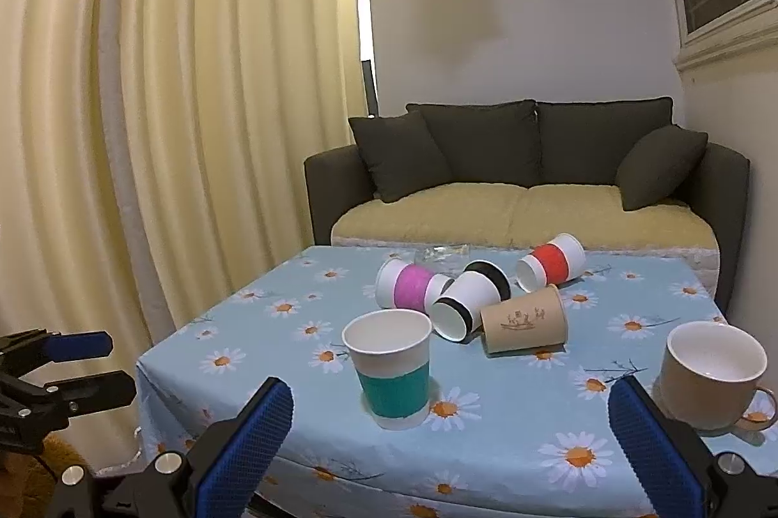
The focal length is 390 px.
Sliding the beige ceramic mug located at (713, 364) straight sideways in the image until it meets the teal-banded paper cup, which direction would it travel: right or left?
(A) right
(B) left
Answer: (B)
Would pulling the beige ceramic mug toward the teal-banded paper cup mean dragging it to the right in the image?
(A) no
(B) yes
Answer: (A)
